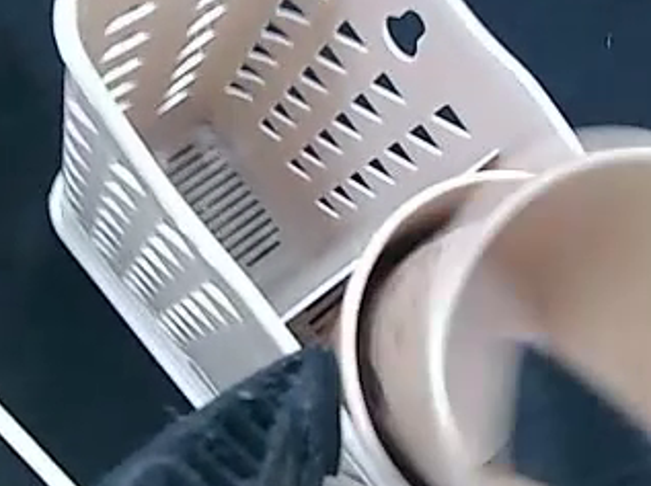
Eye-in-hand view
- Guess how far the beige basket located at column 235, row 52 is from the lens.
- 0.282 m
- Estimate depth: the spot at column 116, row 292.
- 0.297 m
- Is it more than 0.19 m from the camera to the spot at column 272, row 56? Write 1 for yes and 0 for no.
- 1
